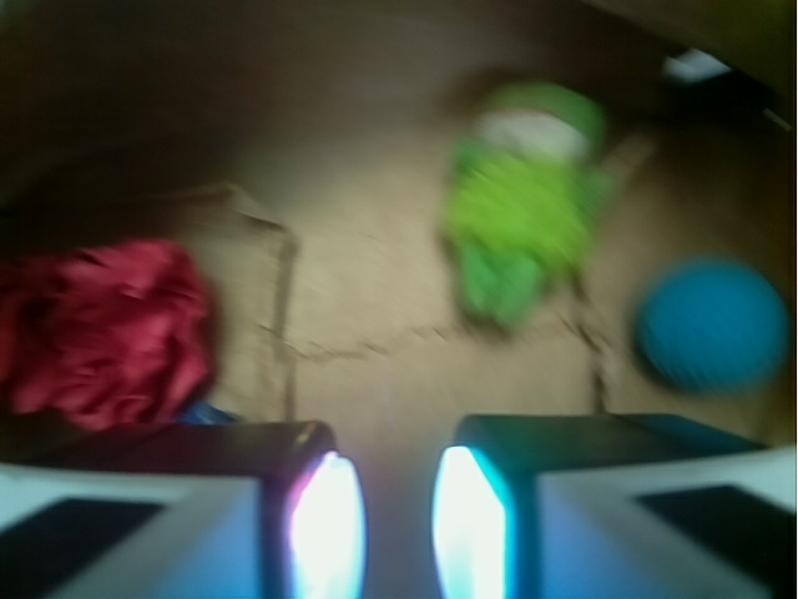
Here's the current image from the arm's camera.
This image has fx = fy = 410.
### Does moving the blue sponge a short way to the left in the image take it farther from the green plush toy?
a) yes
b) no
b)

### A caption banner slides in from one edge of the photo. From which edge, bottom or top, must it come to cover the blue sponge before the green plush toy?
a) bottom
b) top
a)

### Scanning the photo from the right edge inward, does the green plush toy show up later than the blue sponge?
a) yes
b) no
a)

